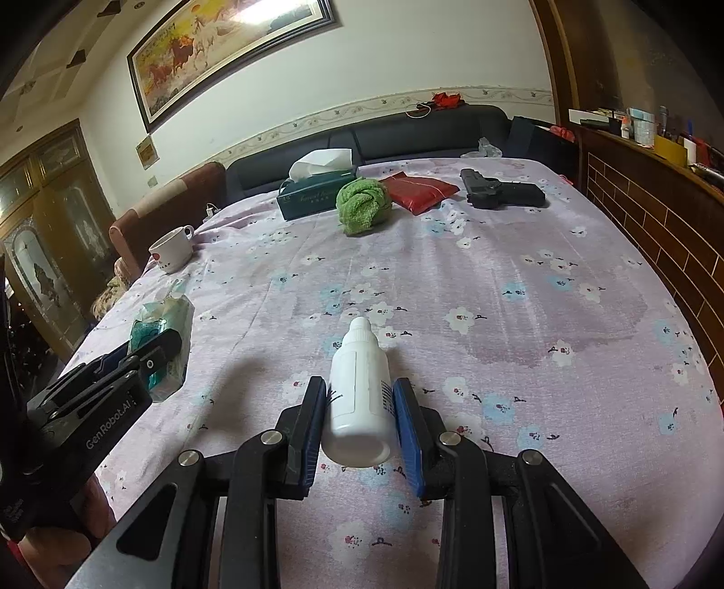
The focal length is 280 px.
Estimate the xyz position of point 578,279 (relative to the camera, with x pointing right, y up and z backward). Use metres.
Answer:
(0.198, 0.030, -0.188)

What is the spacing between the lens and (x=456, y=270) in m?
0.241

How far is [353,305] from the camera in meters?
0.240

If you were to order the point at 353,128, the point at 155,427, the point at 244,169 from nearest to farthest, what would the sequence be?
the point at 155,427
the point at 353,128
the point at 244,169

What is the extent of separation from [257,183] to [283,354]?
166.0 cm

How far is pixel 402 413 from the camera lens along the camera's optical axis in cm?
9.4

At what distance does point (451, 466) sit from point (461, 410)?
0.084 meters

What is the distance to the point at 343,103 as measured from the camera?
1.319 meters

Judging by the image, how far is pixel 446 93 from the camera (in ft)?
3.686

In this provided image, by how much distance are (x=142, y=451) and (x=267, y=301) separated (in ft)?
0.641

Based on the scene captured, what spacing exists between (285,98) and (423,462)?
1.955m

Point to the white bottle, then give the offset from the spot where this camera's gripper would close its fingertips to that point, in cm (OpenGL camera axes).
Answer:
(359, 394), offset (0.0, 0.5, 2.5)

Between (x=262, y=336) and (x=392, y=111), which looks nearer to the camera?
(x=262, y=336)

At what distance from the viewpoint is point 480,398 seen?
14.6 centimetres

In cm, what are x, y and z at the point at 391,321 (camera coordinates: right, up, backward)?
(2.7, -0.6, -21.4)

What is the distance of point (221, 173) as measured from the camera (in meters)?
1.678

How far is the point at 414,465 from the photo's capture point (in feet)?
0.232

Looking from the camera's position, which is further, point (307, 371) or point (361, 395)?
point (307, 371)
